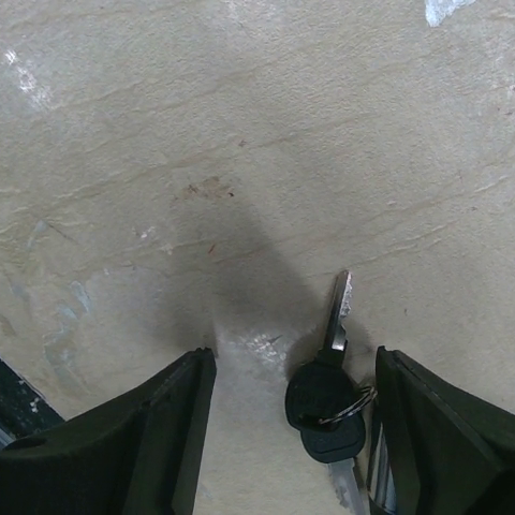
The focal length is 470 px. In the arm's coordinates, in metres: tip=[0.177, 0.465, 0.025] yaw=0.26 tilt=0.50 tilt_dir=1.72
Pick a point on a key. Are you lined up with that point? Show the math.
Key: at (337, 321)
Going straight down, the gripper lands at: (293, 332)
Error right in the picture ≈ 0.015 m
Error up in the picture ≈ 0.004 m
Picture right, in the arm's axes = (cos(yaw), sin(yaw)) = (cos(0.26), sin(0.26)) = (0.966, 0.257)
Picture up, in the arm's axes = (-sin(yaw), cos(yaw)) = (-0.257, 0.966)
Move = error right × picture right + error up × picture up = 0.015 × (0.966, 0.257) + 0.004 × (-0.257, 0.966) = (0.013, 0.008) m
Target = tip + move = (0.177, 0.465) + (0.013, 0.008) = (0.190, 0.473) m
Length of the move = √(0.013² + 0.008²) = 0.015 m
Lined up (within 0.02 m)? 0.015 < 0.02, so yes
